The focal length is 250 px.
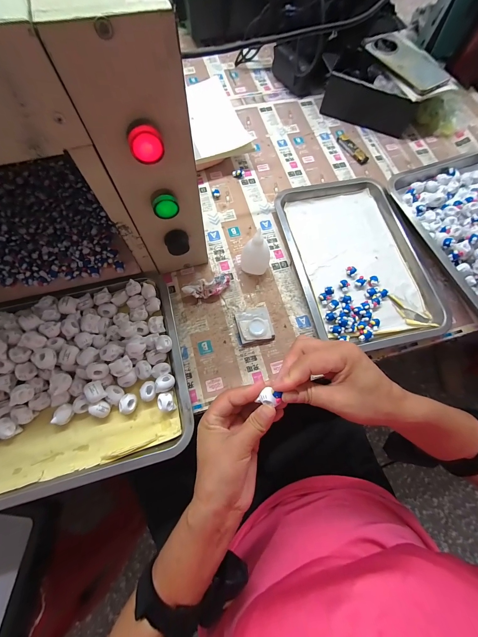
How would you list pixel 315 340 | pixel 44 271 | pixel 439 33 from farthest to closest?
pixel 439 33 > pixel 44 271 > pixel 315 340

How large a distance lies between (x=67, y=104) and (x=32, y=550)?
0.63 m

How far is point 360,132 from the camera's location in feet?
1.75

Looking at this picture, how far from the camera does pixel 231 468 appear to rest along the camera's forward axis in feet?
0.75

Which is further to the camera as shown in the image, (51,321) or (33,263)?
(33,263)

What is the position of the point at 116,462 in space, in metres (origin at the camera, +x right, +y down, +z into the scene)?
(-0.148, 0.175, 0.300)

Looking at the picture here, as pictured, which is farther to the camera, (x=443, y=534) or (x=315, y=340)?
(x=443, y=534)

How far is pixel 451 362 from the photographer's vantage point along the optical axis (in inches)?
40.08

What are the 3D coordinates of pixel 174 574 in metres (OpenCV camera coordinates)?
(-0.060, 0.241, 0.232)

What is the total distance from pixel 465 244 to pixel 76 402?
59.9 cm

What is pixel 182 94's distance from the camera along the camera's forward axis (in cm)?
19.3

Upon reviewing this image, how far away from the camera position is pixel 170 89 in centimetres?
18.7

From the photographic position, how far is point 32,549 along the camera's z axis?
413mm

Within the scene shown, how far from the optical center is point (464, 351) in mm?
1023

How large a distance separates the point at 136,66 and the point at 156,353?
11.01 inches

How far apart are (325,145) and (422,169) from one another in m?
0.19

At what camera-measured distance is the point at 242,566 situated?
281 mm

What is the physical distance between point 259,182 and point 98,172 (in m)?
0.33

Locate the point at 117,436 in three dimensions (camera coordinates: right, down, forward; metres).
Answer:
(-0.157, 0.153, 0.320)

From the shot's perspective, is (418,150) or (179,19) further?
(179,19)

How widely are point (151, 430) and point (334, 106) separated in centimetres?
70.5

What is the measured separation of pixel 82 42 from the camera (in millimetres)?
154

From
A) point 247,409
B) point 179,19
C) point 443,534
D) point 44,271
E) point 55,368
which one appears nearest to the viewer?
point 247,409
